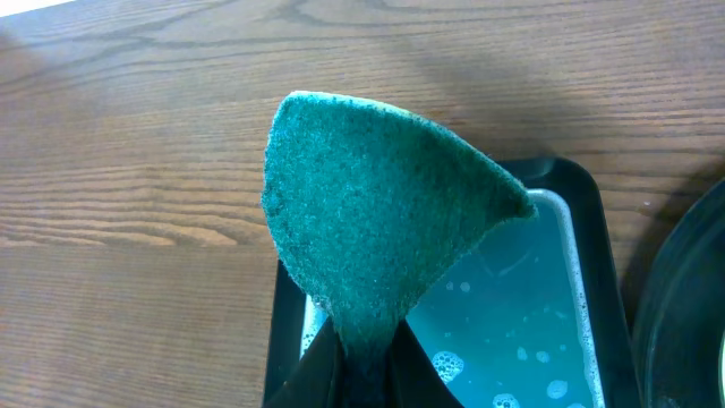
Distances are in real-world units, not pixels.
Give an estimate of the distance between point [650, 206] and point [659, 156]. Approx. 3.6 cm.
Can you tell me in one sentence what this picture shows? My dark gripper fingers are holding a teal-green, sponge-like pad above a dark-rimmed rectangular item on a brown wooden surface.
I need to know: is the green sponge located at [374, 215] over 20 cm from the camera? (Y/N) N.
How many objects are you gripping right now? Just one.
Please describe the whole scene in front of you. I'm looking down at a brown wood-grain surface, with a bent teal-green pad that looks like a sponge held in my dark gripper at the centre. Beneath it is a rectangular item with a black rim and a blue-green middle, which has a pale border and whitish spots. Part of a dark, curved object shows at the right edge.
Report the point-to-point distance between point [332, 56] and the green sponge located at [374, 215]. Approx. 29.5 cm.
